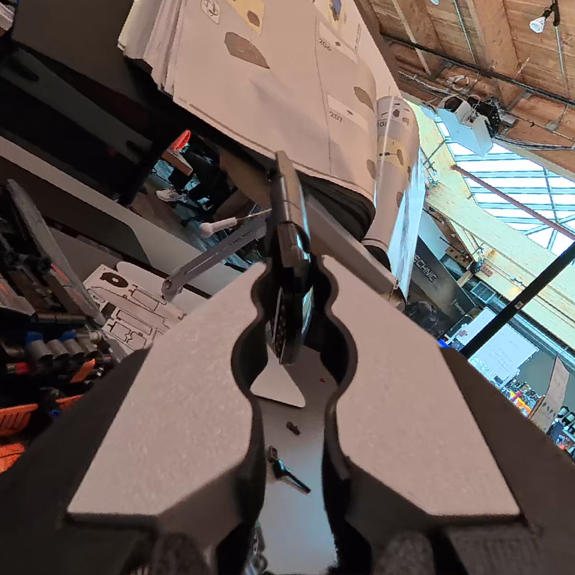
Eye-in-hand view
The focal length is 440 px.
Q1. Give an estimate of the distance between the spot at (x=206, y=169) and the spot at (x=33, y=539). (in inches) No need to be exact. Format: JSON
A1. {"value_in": 166}

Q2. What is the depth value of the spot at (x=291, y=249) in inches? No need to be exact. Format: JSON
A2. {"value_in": 5}

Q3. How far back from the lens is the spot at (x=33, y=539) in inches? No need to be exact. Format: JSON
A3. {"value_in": 2}

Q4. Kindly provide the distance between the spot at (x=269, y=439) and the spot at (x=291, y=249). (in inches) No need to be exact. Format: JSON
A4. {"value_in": 12}

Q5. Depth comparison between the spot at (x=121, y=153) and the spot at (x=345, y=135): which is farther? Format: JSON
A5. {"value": "spot at (x=121, y=153)"}

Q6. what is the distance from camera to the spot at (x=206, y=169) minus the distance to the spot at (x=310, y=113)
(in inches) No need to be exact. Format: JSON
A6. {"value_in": 146}

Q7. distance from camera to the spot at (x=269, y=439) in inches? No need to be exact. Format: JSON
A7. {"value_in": 15}

